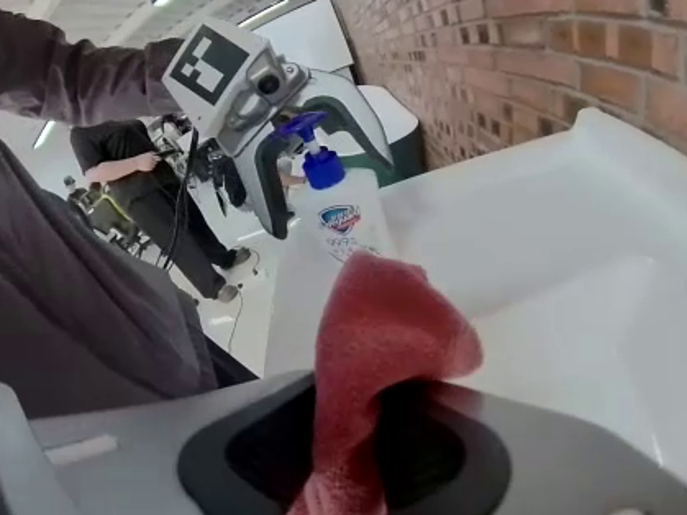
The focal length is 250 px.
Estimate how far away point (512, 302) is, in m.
0.20
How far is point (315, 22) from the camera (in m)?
2.36
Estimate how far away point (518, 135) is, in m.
0.50
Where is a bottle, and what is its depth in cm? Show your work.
Pixel: (340, 207)
Edges: (294, 198), (375, 178)
Apparent span = sqrt((375 - 294)**2 + (198 - 178)**2) = 83 px
Real span ~ 6.8 cm
Depth = focal length * real span / apparent span = 250 * 6.8 / 83 = 20.5 cm
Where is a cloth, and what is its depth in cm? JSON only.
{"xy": [387, 330], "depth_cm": 8.6}
